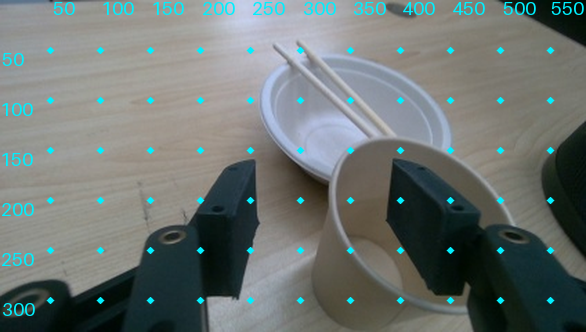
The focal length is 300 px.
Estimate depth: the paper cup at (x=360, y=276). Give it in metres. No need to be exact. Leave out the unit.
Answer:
0.10
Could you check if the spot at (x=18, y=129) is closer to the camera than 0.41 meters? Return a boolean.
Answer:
true
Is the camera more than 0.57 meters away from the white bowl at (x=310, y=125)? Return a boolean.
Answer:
false
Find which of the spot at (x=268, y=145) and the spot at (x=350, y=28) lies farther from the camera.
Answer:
spot at (x=350, y=28)
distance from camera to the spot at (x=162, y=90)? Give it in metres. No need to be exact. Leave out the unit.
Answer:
0.26
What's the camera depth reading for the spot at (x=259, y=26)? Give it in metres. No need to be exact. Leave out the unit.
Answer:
0.35
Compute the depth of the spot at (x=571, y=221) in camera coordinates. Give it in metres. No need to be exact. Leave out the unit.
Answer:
0.23
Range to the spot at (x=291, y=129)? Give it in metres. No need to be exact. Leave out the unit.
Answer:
0.23
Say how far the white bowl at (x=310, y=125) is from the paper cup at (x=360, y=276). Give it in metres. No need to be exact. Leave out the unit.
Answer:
0.17
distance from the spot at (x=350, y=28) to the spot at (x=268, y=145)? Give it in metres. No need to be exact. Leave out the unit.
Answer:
0.24
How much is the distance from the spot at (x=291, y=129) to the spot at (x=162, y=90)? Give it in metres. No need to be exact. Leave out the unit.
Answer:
0.12
